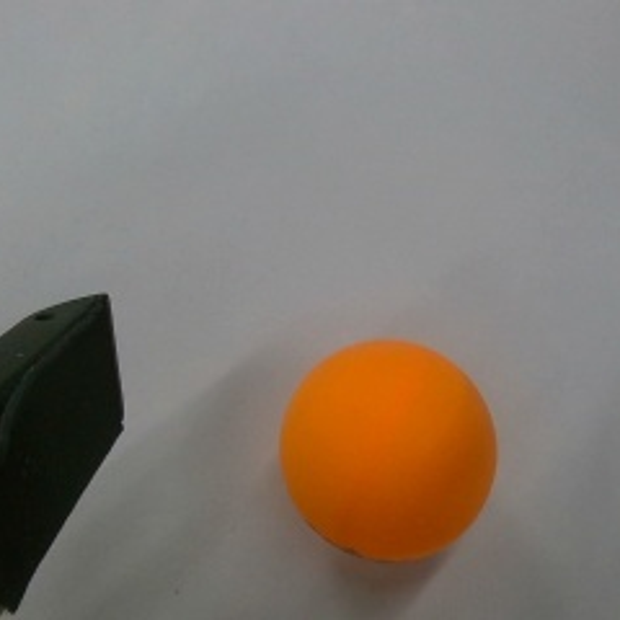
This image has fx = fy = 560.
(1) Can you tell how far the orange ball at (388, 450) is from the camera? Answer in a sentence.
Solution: The depth is 3.6 inches.
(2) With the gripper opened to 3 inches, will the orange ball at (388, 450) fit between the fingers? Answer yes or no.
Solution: Yes.
